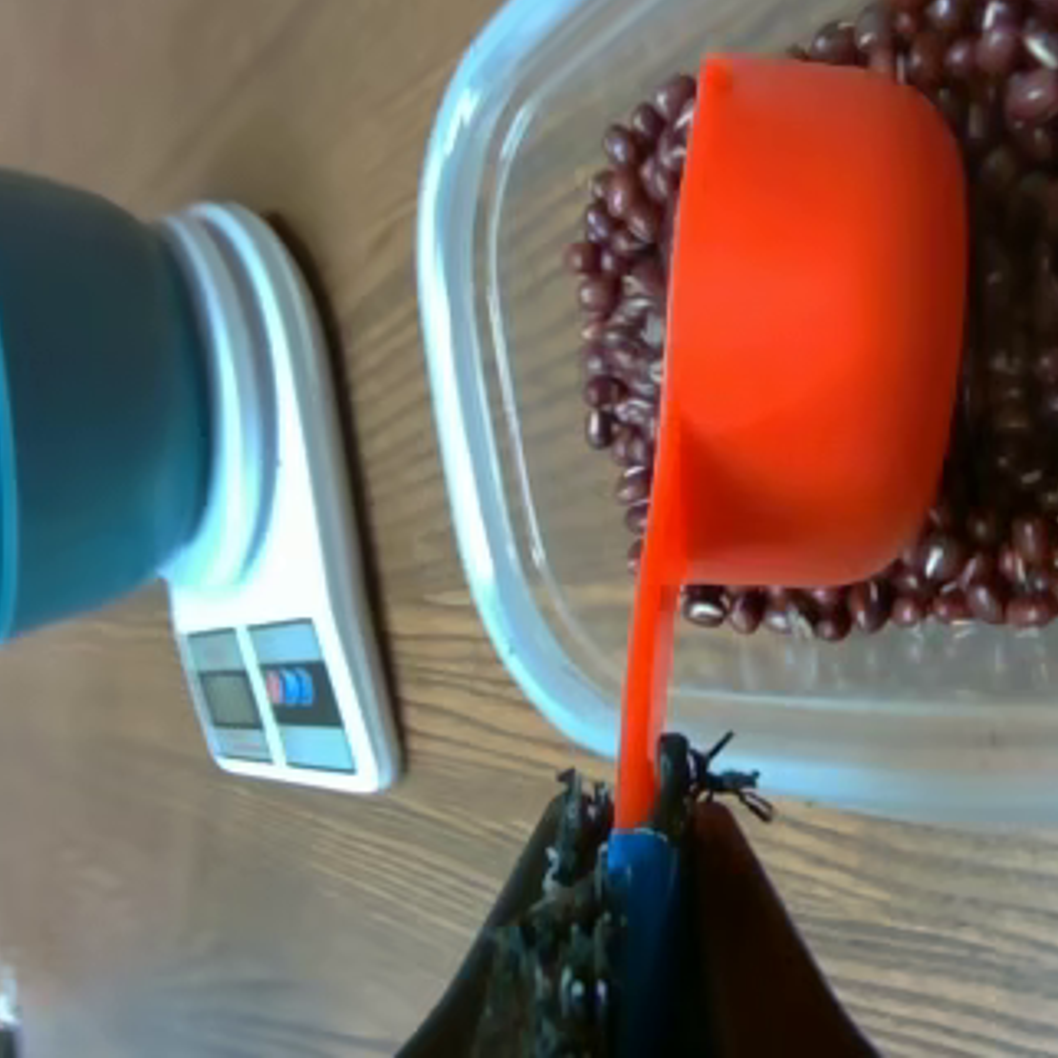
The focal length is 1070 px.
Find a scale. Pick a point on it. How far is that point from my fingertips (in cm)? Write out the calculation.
Where the fingertips would meet: pixel (669, 853), depth ≈ 9.5 cm
Scale: pixel (267, 576), depth ≈ 37.6 cm
Ahead = object depth - fingertip depth = 37.6 - 9.5 = 28.1 cm
Right of the fingertips ≈ -14.2 cm
Down from the fingertips ≈ 0.6 cm
Distance = sqrt(ahead^2 + right^2 + down^2) = sqrt(28.1^2 + (-14.2)^2 + 0.6^2) = 31.5 cm
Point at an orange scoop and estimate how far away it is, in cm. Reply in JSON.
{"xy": [816, 297], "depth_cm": 11.0}
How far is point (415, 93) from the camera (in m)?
0.323
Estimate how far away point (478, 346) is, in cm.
18.0
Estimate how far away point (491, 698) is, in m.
0.319
